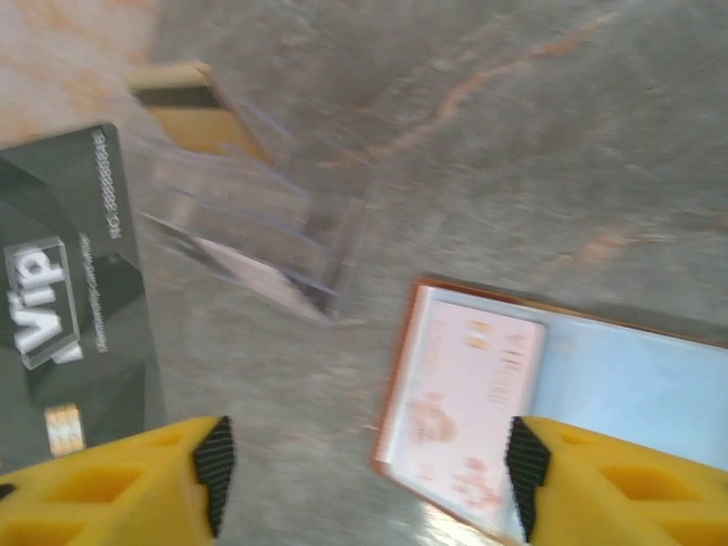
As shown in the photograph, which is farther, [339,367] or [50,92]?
[50,92]

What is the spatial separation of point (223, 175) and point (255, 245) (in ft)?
0.283

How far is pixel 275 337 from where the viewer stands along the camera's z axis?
30.4cm

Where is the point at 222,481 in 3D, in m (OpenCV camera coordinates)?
(-0.030, 0.044, 0.092)

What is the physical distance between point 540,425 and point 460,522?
0.491 feet

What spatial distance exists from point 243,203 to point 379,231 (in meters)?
0.143

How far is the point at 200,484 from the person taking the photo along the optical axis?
0.080 meters

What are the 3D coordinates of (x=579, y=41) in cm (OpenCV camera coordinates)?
(9.7, -10.5, 20.3)

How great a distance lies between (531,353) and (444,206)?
90 millimetres

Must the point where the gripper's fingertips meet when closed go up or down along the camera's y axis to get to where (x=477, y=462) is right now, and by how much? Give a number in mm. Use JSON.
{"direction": "down", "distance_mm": 48}

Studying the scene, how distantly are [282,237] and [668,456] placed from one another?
0.897ft

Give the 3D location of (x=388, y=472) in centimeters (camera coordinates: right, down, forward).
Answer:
(1.0, 10.5, 22.8)

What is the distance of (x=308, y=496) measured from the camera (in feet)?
0.866

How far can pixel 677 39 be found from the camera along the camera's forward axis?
178mm

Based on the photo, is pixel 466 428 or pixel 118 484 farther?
pixel 466 428

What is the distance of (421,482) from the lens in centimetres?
20.7

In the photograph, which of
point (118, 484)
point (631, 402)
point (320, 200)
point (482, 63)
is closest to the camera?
point (118, 484)

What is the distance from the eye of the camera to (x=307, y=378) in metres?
0.279

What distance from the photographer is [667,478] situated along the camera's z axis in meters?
0.068

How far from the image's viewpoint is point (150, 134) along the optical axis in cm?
49.2

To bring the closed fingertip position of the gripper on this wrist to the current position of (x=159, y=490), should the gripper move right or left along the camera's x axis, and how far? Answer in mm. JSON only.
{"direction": "left", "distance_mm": 32}

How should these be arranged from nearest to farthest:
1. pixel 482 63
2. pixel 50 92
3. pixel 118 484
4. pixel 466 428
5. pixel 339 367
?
1. pixel 118 484
2. pixel 466 428
3. pixel 482 63
4. pixel 339 367
5. pixel 50 92

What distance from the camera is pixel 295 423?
280 mm

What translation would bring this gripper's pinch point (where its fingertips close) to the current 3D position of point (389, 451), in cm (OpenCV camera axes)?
(1.0, 5.7, 13.2)

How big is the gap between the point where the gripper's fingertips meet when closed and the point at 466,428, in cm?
11.8

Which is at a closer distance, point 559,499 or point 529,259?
point 559,499

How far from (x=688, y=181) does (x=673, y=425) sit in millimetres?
91
